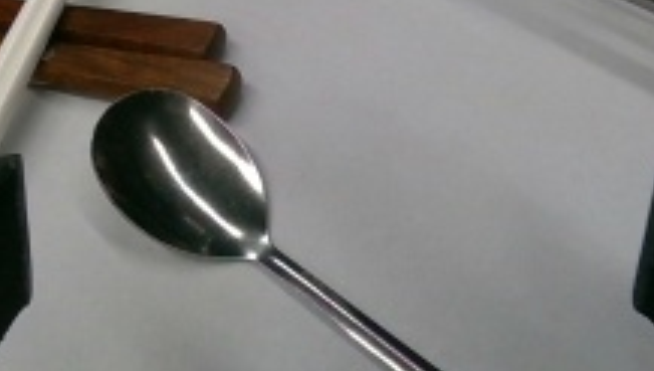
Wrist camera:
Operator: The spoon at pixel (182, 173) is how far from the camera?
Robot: 15.8 centimetres from the camera.
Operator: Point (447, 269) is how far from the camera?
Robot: 15.3 centimetres from the camera.
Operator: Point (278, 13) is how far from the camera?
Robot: 20.9 centimetres from the camera.
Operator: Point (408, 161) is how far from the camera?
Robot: 17.2 centimetres from the camera.
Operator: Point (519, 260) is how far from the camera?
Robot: 15.4 centimetres from the camera.
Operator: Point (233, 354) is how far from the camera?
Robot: 14.3 centimetres from the camera.
